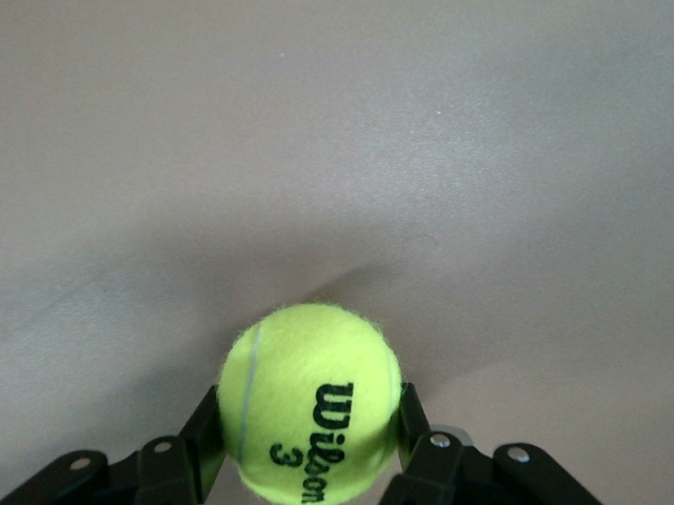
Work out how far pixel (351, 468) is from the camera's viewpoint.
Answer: 12.5 centimeters.
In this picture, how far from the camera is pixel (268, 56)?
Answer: 17.2 centimeters.
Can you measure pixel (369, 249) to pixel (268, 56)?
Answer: 9.4 centimeters.
